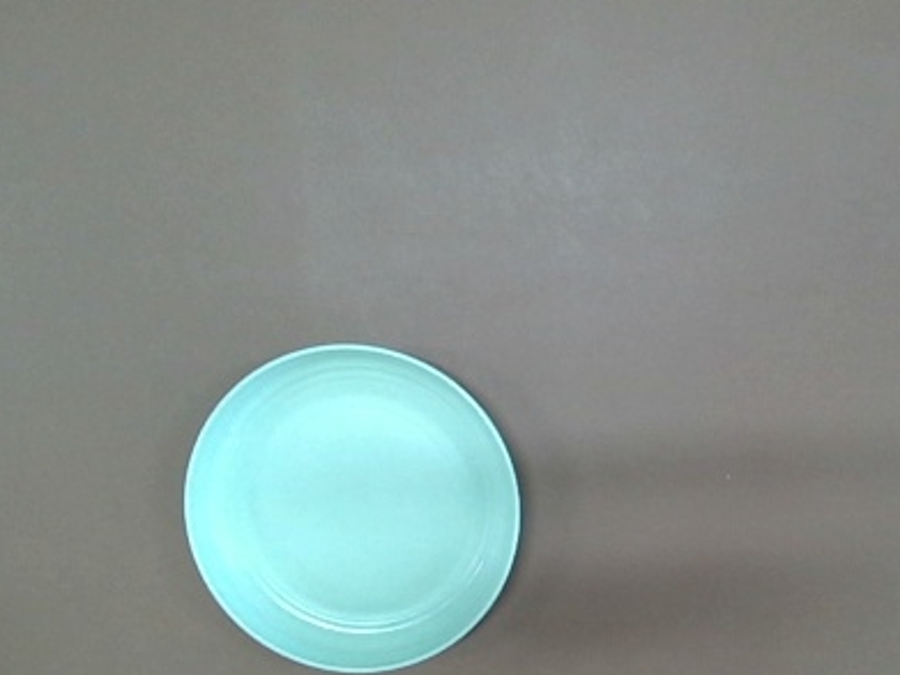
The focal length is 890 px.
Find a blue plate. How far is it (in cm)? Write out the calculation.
Pixel: (353, 491)
Edges: (185, 509), (519, 509)
Span in the image = 519 - 185 = 334 px
Physical span ≈ 19.9 cm
Depth = focal length · physical span / span in the image = 890 · 19.9 / 334 = 53.0 cm
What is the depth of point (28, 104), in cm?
51.6
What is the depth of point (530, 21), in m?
0.50
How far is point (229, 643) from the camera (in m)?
0.56
